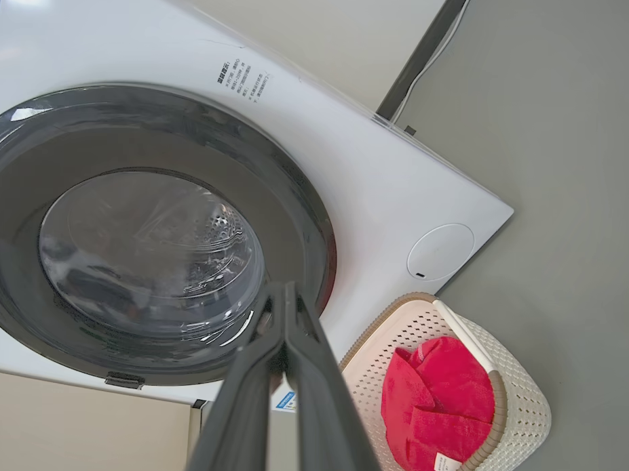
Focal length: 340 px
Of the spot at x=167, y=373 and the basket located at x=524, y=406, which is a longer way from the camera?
The spot at x=167, y=373
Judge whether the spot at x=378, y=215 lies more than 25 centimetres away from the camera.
Yes
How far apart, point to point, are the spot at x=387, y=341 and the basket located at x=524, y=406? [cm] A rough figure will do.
Approximately 21 centimetres
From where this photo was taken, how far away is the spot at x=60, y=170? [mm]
Approximately 325 millimetres
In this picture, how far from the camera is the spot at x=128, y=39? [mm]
Approximately 300 millimetres
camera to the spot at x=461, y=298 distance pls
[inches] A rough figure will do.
Approximately 23 inches
